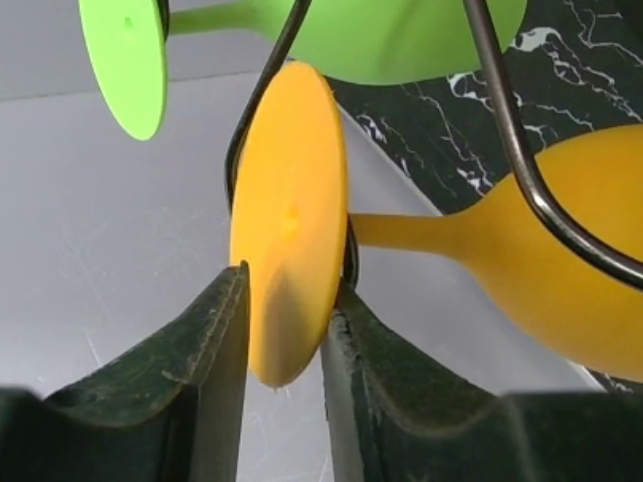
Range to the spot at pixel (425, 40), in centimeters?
24.8 cm
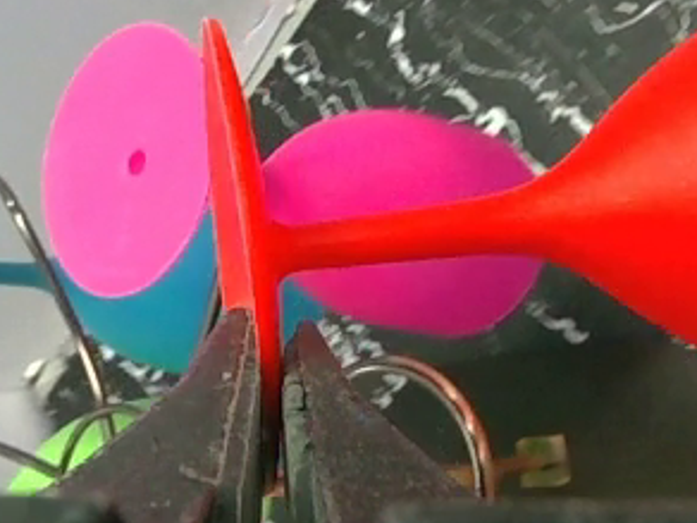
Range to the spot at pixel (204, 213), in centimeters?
23.7 cm
